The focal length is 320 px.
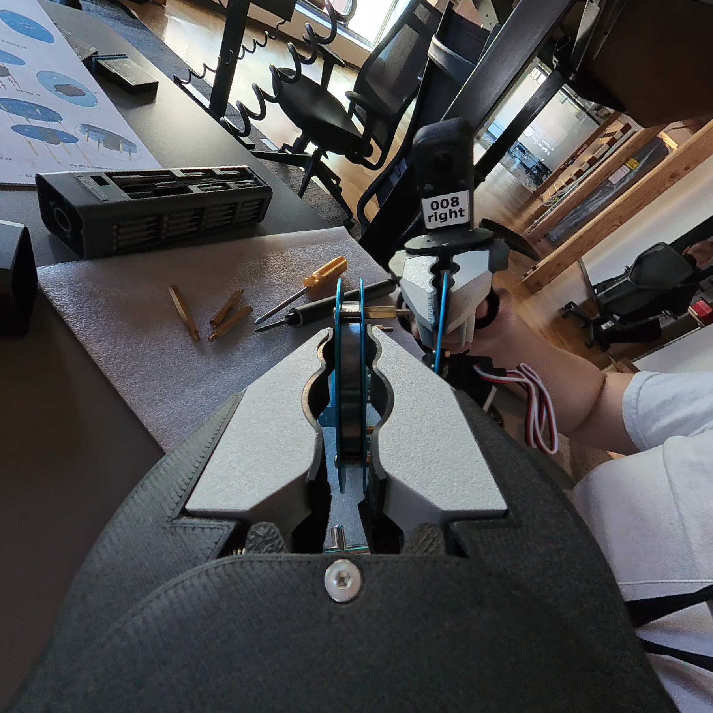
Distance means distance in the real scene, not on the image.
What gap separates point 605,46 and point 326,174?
1.282 meters

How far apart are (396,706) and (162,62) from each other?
113.88 inches

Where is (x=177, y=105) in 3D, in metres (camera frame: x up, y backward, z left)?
(0.299, -0.380, 0.214)

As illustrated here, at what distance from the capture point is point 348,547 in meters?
0.185

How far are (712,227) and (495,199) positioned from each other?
8.967ft

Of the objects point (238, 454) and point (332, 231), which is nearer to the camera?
point (238, 454)

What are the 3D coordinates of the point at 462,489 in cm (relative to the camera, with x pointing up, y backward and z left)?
(-2.8, -6.8, -2.3)

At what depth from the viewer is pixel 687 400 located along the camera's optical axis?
322 millimetres

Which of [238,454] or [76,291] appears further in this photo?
[76,291]

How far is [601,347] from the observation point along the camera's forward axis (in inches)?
142.77

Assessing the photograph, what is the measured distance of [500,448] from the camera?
3.03 inches

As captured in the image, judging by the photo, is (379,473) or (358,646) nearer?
(358,646)

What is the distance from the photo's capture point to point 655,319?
3.160 m

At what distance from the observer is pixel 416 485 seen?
6.8cm

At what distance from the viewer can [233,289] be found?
25.4 centimetres

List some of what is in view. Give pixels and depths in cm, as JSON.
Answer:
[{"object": "black screwdriver", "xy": [316, 310], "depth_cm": 27.0}, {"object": "orange-handled screwdriver", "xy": [323, 273], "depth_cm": 30.5}, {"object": "blue double-disc assembly", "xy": [348, 390], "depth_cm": 12.9}, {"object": "black bit case", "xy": [151, 210], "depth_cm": 21.4}, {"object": "instruction sheet", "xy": [36, 83], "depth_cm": 26.5}, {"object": "grey foam mat", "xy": [138, 329], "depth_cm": 19.6}]

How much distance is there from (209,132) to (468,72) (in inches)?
26.43

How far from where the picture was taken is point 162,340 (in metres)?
0.199
